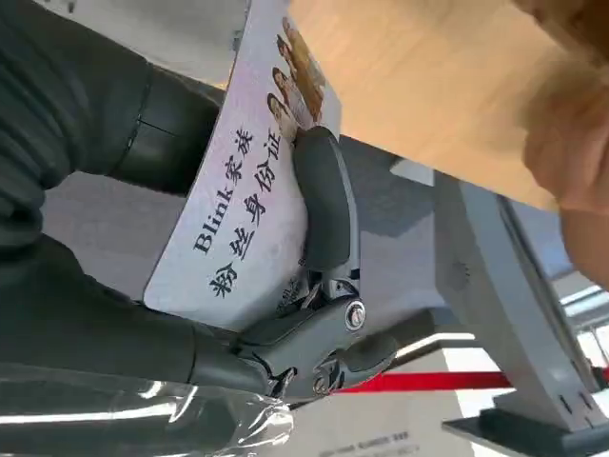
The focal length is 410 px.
Report the depth value at the surface at (561,93). A rough figure will do.
Answer:
Estimated at 30 cm.
Find the depth of the surface at (465,248). A rough figure will do.
Answer:
Roughly 119 cm.
How far from the camera would you say the surface at (377,430) is? A rough figure will do.
Answer:
It's 293 cm away.
I'd like the distance from the camera to the surface at (525,357). A rough figure will do.
Answer:
I'd say 99 cm.
please estimate depth for the surface at (404,354)
A rough figure will do.
Answer:
It's roughly 317 cm from the lens.
Tell me the distance between the camera and the surface at (539,110). A rough figure will do.
Answer:
Maybe 32 cm.
Give the depth of the surface at (386,425) relative to the camera. A rough figure will do.
Answer:
289 cm.
Kindly provide the distance between the surface at (377,430) and the surface at (404,354). A rough figure will do.
Answer:
Estimated: 59 cm.
